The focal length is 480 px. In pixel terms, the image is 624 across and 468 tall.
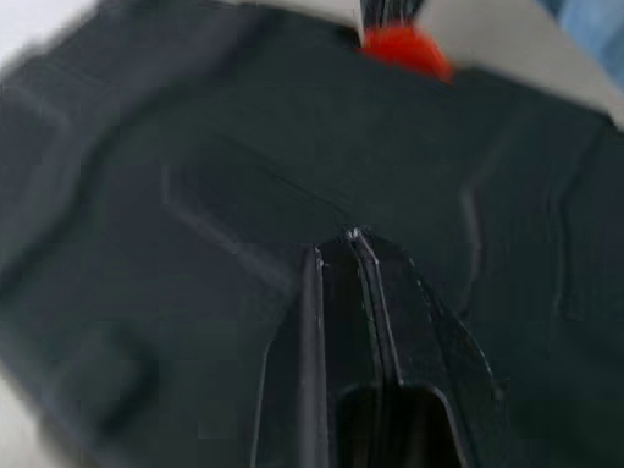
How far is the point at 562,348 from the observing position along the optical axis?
0.309 feet

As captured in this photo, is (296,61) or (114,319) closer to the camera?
(114,319)

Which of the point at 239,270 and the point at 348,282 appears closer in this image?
the point at 348,282

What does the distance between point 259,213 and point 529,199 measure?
0.064m

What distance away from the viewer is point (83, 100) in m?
0.146

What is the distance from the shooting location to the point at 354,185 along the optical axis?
0.389 feet

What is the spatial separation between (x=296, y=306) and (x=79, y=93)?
4.59 inches

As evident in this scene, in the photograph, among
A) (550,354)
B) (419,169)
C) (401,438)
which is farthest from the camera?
(419,169)

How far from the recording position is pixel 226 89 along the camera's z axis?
0.140 metres

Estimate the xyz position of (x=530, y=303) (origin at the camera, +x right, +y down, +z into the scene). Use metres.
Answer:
(0.046, 0.015, 0.100)

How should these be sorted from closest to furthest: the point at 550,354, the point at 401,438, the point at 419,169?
the point at 401,438
the point at 550,354
the point at 419,169

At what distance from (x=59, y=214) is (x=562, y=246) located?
12.3 cm

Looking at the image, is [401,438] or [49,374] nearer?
[401,438]

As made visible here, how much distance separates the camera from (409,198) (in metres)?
0.116

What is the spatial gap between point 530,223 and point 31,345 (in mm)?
116

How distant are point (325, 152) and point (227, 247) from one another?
1.41 inches

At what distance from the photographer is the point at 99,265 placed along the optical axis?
11.3 cm

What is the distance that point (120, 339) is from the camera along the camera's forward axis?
10.1 cm

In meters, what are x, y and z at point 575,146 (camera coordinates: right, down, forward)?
(0.067, -0.022, 0.121)

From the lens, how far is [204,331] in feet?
0.327

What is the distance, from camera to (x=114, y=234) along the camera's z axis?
11.7 cm

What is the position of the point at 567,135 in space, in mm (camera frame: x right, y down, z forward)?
(66, -26, 123)

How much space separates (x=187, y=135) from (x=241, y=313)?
0.189ft
